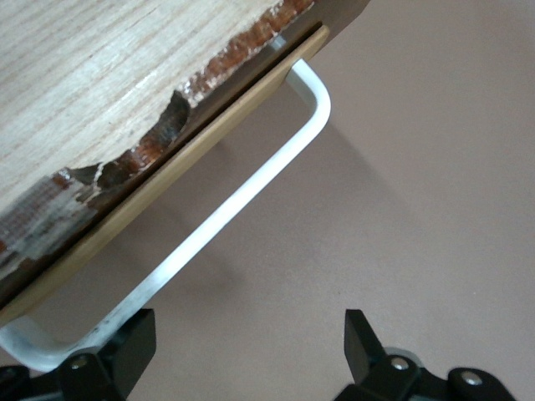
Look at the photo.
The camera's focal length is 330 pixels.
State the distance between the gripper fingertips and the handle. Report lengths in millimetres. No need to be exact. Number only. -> 95
